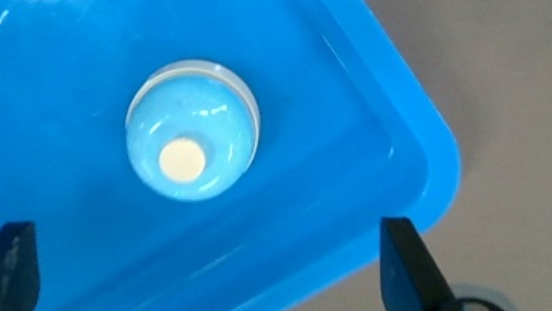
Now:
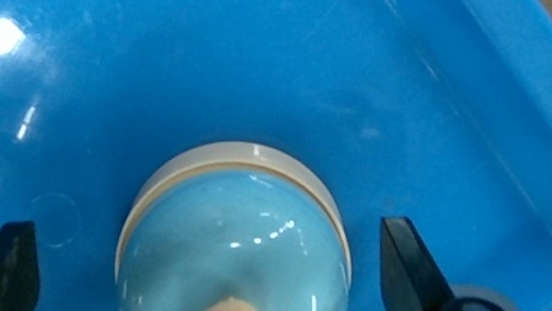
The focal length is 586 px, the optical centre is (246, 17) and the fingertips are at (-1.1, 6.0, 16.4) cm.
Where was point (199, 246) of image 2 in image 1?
[170, 111]
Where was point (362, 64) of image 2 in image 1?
[275, 18]
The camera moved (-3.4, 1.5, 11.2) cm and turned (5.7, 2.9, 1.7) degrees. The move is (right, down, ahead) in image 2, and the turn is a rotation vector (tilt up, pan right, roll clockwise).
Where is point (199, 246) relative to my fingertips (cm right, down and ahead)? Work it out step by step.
Same point in image 1: (170, 111)
Lens distortion: small
Corrected for the turn = (170, 111) rotated by (-5.7, -2.9, -1.7) degrees = (141, 176)
Shift in y = 176 − 246 = -70 px
Pixels from centre = 176 − 17 = 159 px
Depth = (focal length × move down − pixels from centre × move ahead) ÷ shift = (586 × 1.5 − 159 × 11.2) ÷ (-70) = (879 − 1780.8) ÷ (-70) = -901.8 ÷ (-70) = 12.9 cm
Right of the camera = (x − centre x) × depth ÷ focal length = (199 − 246) × 12.9 ÷ 586 = -1.0 cm
Down from the camera = (y − centre y) × depth ÷ focal length = (246 − 17) × 12.9 ÷ 586 = 5.0 cm
From the fingertips = (right, down, depth) − fingertips = (-1.0, 5.0, 12.9) − (-1.1, 6.0, 16.4) = (0.1, -1.0, -3.5) cm
Is that point where the fingertips would close? maybe
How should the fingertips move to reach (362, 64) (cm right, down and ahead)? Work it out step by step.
Same point in image 1: (275, 18)
Lens distortion: small
Corrected for the turn = (275, 18) rotated by (-5.7, -2.9, -1.7) degrees = (246, 76)
Shift in x = 246 − 362 = -116 px
Pixels from centre = 246 − 246 = 0 px
Depth = (focal length × move right − pixels from centre × move ahead) ÷ shift = (586 × (-3.4) − 0 × 11.2) ÷ (-116) = (-1992.4 − 0) ÷ (-116) = -1992.4 ÷ (-116) = 17.2 cm
Right of the camera = (x − centre x) × depth ÷ focal length = (362 − 246) × 17.2 ÷ 586 = 3.4 cm
Down from the camera = (y − centre y) × depth ÷ focal length = (64 − 17) × 17.2 ÷ 586 = 1.4 cm
From the fingertips = (right, down, depth) − fingertips = (3.4, 1.4, 17.2) − (-1.1, 6.0, 16.4) = (4.5, -4.6, 0.8) cm
Is that point where the fingertips would close? no
